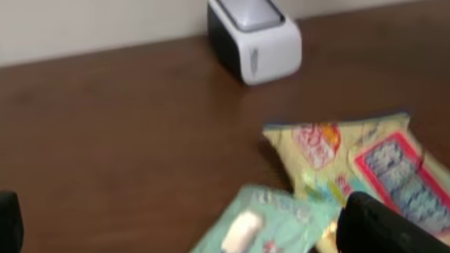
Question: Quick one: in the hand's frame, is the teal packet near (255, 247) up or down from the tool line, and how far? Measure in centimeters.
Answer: down by 16.5 cm

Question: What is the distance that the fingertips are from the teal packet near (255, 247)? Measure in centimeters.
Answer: 21.9 cm

